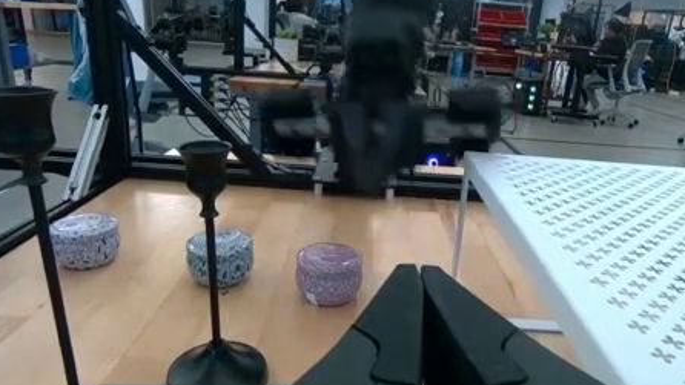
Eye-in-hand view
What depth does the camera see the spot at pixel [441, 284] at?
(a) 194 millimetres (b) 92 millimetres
(b)
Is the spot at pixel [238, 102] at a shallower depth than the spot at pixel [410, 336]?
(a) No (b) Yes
(a)
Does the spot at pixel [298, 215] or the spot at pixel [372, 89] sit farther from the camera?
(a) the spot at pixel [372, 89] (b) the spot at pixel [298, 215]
(b)
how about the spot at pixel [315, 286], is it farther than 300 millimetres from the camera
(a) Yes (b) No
(a)
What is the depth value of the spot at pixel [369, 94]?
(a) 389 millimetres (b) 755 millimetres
(a)
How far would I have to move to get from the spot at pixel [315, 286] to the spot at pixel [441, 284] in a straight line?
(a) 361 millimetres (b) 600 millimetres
(a)
